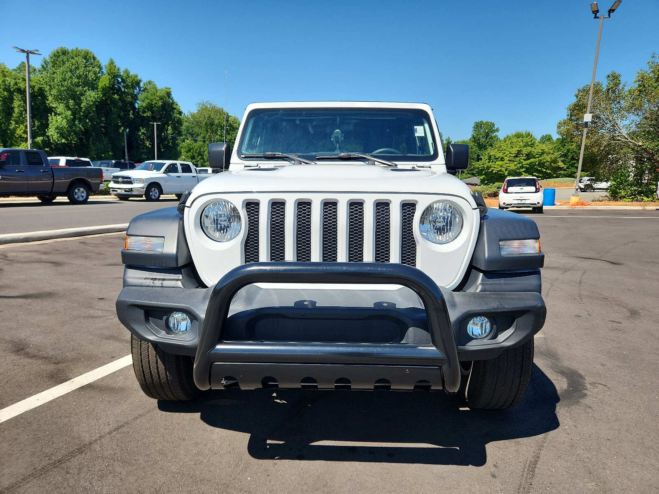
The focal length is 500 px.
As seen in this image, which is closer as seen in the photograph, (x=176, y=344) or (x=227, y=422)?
(x=176, y=344)

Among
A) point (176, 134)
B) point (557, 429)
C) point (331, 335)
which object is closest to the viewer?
point (331, 335)

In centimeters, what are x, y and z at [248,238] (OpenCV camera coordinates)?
(-42, -4, 262)

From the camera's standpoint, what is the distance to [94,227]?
36.4ft

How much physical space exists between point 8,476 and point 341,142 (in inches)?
116

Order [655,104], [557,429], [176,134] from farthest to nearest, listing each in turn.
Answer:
[176,134]
[655,104]
[557,429]

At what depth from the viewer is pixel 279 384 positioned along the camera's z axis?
2.29m

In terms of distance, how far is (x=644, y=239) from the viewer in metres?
11.8

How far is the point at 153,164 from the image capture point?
23.7 metres

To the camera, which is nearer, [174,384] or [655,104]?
[174,384]

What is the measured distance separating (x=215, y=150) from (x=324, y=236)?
6.15 ft

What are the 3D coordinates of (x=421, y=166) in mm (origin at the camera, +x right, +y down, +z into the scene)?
(701, -608, 3789)

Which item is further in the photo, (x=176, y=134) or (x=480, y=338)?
(x=176, y=134)

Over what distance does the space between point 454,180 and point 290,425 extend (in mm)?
1695

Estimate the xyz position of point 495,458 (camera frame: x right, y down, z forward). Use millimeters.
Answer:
(853, 1088, 2564)

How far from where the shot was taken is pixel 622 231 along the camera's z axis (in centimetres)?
1370

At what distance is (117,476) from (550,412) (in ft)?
8.11

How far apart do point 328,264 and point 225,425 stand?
133cm

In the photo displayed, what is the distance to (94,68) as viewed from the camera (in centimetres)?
5156

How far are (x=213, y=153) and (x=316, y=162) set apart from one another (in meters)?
0.98

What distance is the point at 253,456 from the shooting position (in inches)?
101

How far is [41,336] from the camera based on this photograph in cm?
429

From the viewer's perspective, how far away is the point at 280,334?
2.31m
